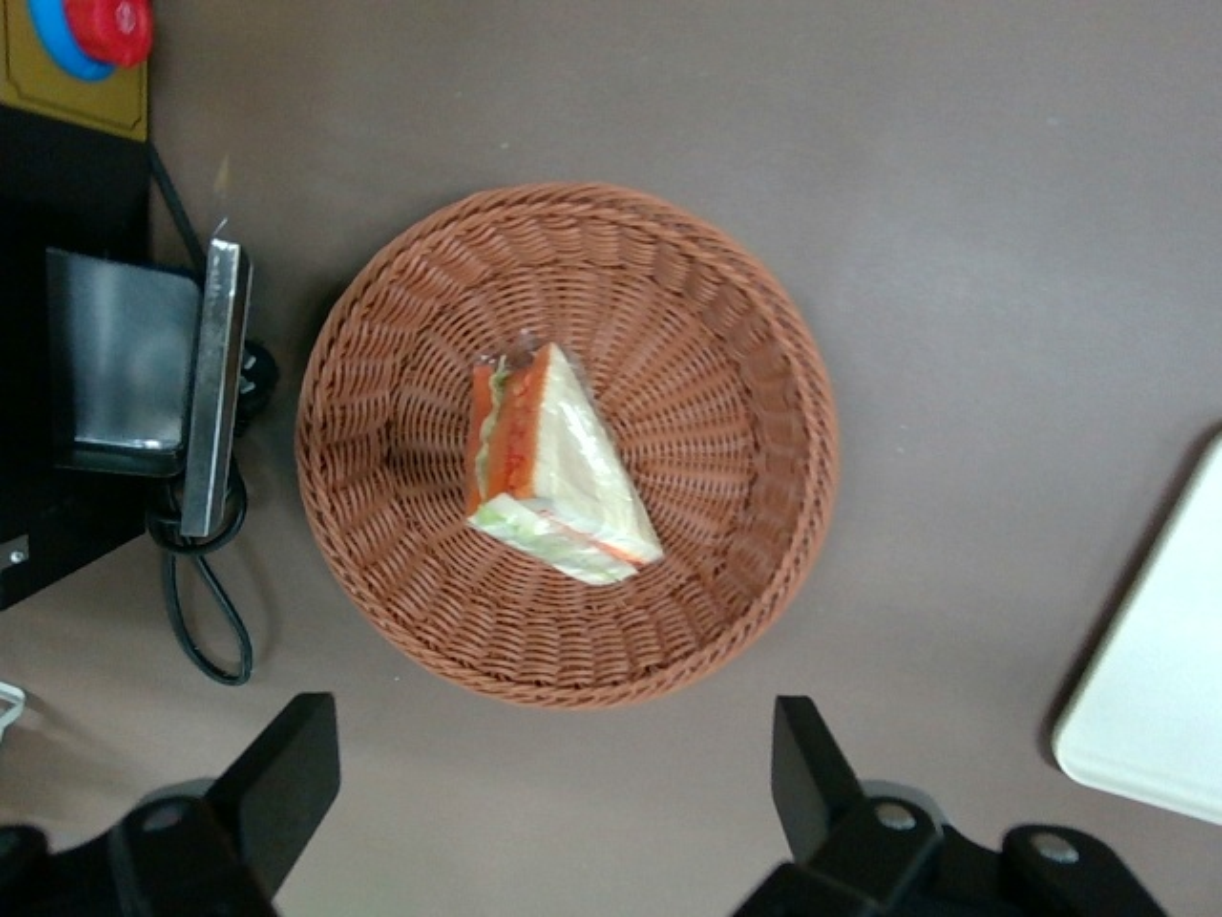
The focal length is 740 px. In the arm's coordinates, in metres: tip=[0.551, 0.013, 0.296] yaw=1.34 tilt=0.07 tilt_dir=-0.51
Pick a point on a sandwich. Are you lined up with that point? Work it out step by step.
Sandwich: at (554, 467)
Spot straight below the gripper: (597, 474)
Offset right in the picture ≈ -0.018 m
Offset up in the picture ≈ 0.011 m
Picture right, in the arm's axes = (cos(yaw), sin(yaw)) = (cos(1.34), sin(1.34)) = (0.229, 0.973)
Picture up, in the arm's axes = (-sin(yaw), cos(yaw)) = (-0.973, 0.229)
Move = offset right · picture right + offset up · picture up = -0.018 · (0.229, 0.973) + 0.011 · (-0.973, 0.229) = (-0.015, -0.015) m
Goal = tip + move = (0.551, 0.013) + (-0.015, -0.015) = (0.536, -0.002) m
Length of the move = √((-0.015)² + (-0.015)²) = 0.021 m
Lined up (within 0.02 m)? 0.021 ≥ 0.02, so no
